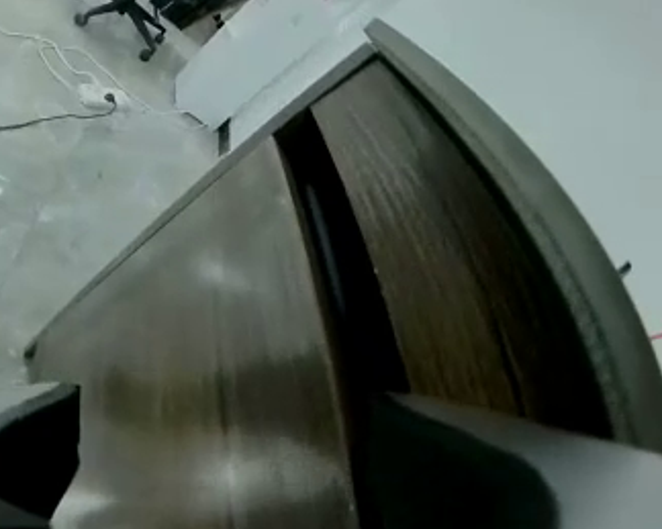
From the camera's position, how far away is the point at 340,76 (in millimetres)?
176

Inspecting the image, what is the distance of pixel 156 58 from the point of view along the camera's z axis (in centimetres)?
131.2

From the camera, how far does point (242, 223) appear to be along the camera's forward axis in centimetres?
18.2

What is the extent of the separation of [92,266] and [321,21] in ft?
4.388

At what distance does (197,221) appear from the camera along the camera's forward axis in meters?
0.211

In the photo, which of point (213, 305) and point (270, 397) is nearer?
point (270, 397)

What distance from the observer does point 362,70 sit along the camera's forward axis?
0.552 feet

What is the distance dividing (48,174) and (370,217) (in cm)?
93.4

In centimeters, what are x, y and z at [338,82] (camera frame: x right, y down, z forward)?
(1.0, -11.0, 17.6)

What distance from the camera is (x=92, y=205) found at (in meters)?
0.704

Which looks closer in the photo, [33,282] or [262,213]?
[262,213]

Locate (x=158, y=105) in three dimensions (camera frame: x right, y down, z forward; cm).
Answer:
(-77.1, -76.6, 117.4)

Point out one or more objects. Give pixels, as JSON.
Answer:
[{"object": "wood-grain cabinet door", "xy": [195, 374]}, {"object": "dark slit", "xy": [348, 268]}, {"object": "brown panel", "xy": [460, 252]}]

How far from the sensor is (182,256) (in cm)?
20.8

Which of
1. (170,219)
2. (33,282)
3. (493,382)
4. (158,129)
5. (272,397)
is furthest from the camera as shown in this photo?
(158,129)

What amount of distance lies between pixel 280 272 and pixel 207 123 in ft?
5.282

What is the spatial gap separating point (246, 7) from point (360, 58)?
1.497 metres

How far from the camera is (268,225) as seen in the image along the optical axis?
16.9 centimetres
